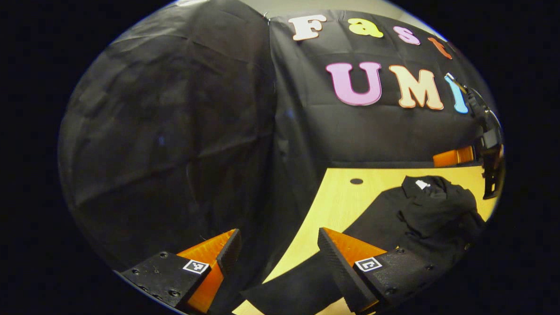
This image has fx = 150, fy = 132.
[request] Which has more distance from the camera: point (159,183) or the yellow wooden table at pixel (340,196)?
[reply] yellow wooden table at pixel (340,196)
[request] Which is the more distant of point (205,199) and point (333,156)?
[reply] point (333,156)
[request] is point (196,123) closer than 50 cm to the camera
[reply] yes
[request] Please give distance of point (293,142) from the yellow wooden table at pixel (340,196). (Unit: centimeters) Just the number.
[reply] 53.6
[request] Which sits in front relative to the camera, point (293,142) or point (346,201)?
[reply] point (346,201)
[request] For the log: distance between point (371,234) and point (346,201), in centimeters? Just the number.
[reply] 15.8
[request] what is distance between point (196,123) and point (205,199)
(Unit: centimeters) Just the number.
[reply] 20.9
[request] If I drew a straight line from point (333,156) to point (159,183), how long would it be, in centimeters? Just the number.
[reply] 82.3
